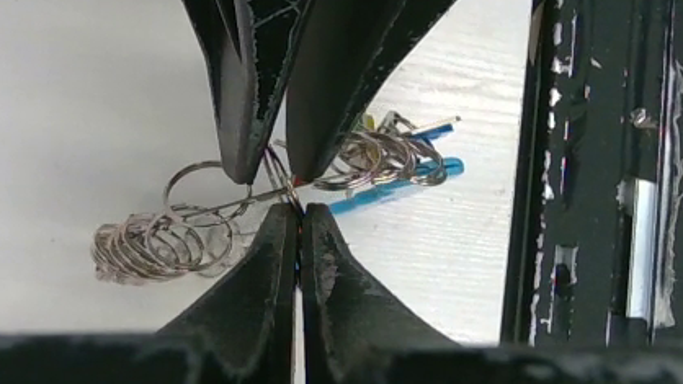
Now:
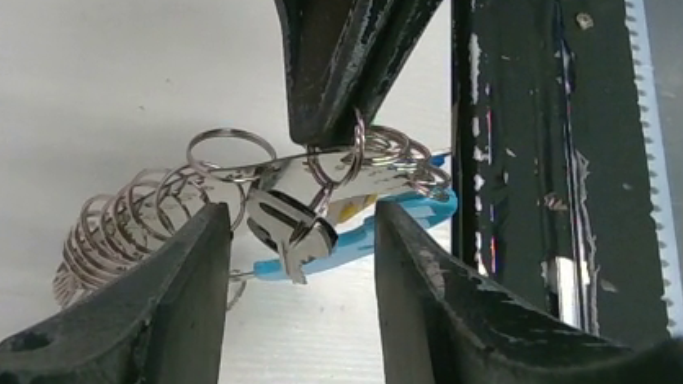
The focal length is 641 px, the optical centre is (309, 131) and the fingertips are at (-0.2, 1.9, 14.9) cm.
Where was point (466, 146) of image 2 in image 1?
[546, 54]
